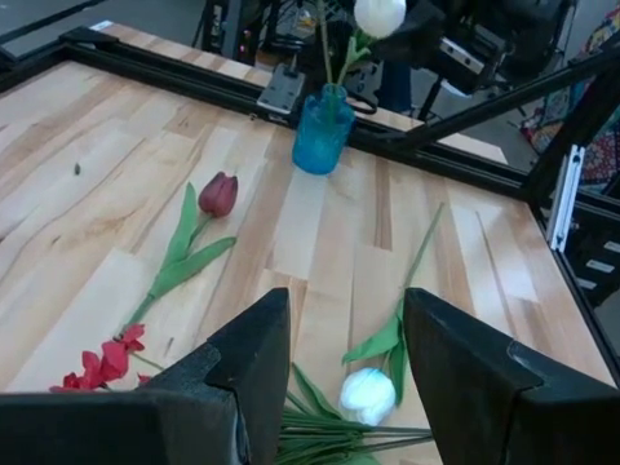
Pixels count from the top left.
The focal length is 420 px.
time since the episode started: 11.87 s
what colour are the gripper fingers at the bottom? the gripper fingers are black.
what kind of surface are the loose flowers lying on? a light wooden tabletop
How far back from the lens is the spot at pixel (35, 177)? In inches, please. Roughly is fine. 16 inches
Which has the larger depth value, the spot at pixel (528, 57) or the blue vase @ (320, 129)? the blue vase @ (320, 129)
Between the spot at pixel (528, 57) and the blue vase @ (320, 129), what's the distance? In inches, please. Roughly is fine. 9 inches
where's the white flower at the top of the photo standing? it's standing in the blue glass vase.
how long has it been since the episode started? it's been 11.87 s since the episode started.
